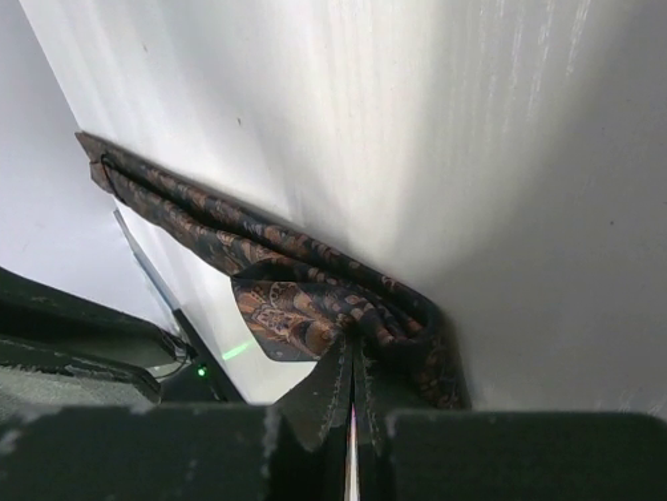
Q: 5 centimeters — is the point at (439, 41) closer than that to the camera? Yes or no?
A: no
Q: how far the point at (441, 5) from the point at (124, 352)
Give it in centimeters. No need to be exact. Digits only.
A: 12
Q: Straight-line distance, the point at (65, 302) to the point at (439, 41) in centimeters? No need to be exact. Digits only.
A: 11
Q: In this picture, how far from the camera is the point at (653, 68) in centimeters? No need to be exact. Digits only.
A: 6
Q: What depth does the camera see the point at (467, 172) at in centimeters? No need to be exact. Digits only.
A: 10
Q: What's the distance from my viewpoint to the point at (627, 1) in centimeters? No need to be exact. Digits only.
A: 6
